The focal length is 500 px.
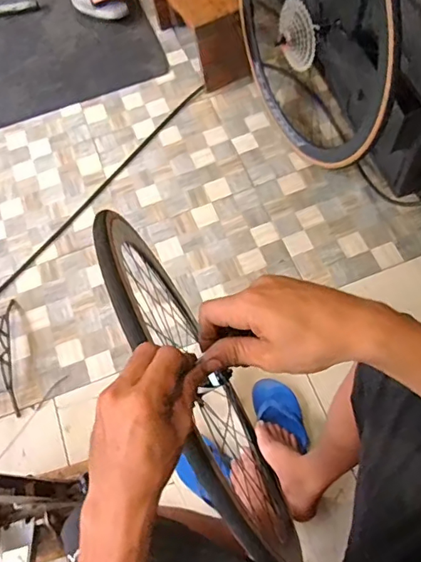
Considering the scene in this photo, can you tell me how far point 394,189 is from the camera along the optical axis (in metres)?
1.375

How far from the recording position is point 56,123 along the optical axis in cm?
167.3

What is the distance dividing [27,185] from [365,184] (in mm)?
1001

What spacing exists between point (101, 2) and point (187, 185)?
82.6cm

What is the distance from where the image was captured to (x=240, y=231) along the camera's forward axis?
1402 mm

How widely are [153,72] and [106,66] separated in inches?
6.35

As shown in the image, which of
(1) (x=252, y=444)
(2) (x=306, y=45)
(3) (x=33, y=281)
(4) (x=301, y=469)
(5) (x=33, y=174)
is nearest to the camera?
(4) (x=301, y=469)

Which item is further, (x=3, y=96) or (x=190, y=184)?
(x=3, y=96)

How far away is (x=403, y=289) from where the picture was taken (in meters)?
1.276

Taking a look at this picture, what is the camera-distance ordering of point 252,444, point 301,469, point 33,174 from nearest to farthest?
point 301,469 < point 252,444 < point 33,174

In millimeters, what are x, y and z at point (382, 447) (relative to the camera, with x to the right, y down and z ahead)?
(210, 202, 585)

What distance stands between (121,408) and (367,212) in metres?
1.155

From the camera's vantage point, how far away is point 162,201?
1484mm

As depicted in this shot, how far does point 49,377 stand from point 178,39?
1.249 metres

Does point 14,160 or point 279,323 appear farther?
point 14,160

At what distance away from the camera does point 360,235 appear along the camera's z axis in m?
1.369

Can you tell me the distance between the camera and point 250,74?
1.620m

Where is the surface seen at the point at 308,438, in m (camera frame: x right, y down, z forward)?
(0.223, 0.357, 1.103)

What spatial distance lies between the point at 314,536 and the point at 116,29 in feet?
5.446

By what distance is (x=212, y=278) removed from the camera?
1345mm

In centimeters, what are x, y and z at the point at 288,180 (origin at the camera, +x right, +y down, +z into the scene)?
(22.9, -29.1, 147.8)

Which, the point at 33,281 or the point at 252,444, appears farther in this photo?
the point at 33,281

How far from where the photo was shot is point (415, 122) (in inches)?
46.81
